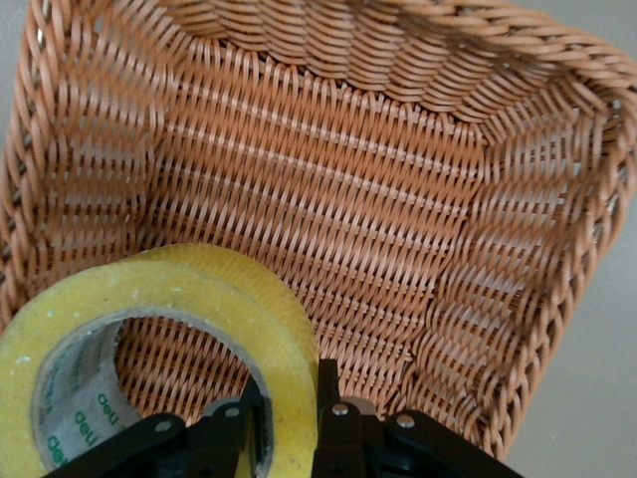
measured depth of the tape at pixel (x=149, y=299) - 12 centimetres
point-to-point distance the tape at pixel (x=149, y=299)–point (x=529, y=93) - 17 centimetres
sensor-to-point (x=157, y=293) distance - 12 centimetres
foreground pick, point (x=252, y=120) vs point (x=260, y=418) - point (x=260, y=418)
less depth (point (x=314, y=278) vs point (x=137, y=61)) - point (x=137, y=61)
